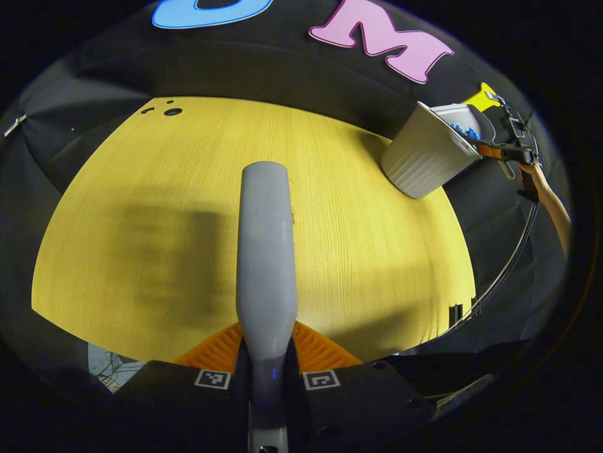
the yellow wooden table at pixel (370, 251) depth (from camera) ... 12 inches
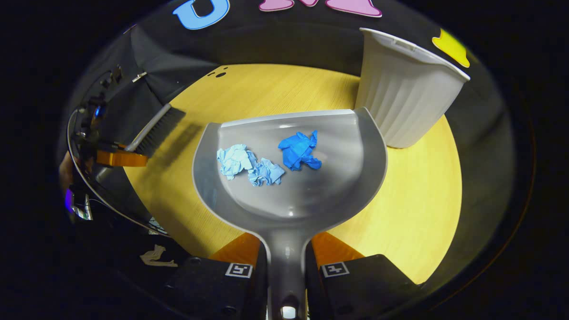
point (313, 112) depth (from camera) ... 7 inches
